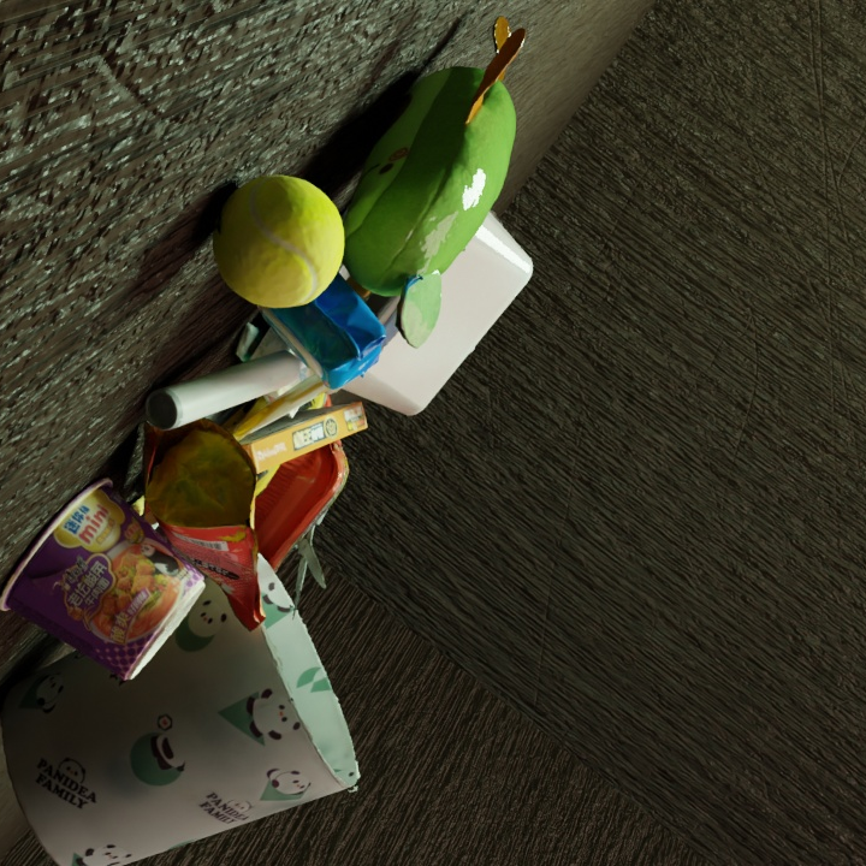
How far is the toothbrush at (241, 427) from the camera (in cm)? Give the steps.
Opposite edges: (144, 470), (330, 400)
True size across the view ≈ 15.0 cm
Apparent size = sqrt((330 - 144)^2 + (470 - 400)^2) = 199 px
Focal length ≈ 1100 px
Depth = focal length * true size / apparent size = 1100 * 15.0 / 199 = 82.9 cm
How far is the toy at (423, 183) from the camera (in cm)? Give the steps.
Opposite edges: (506, 18), (372, 294)
True size across the view ≈ 20.2 cm
Apparent size = sqrt((506 - 372)^2 + (294 - 18)^2) = 307 px
Depth = focal length * true size / apparent size = 1100 * 20.2 / 307 = 72.4 cm
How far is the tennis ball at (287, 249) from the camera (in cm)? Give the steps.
Opposite edges: (212, 242), (345, 242)
True size across the view ≈ 6.6 cm
Apparent size = 345 - 212 = 133 px
Depth = focal length * true size / apparent size = 1100 * 6.6 / 133 = 54.6 cm
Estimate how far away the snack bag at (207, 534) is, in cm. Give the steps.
Opposite edges: (231, 433), (240, 621)
True size across the view ≈ 13.6 cm
Apparent size = sqrt((240 - 231)^2 + (621 - 433)^2) = 188 px
Depth = focal length * true size / apparent size = 1100 * 13.6 / 188 = 79.6 cm
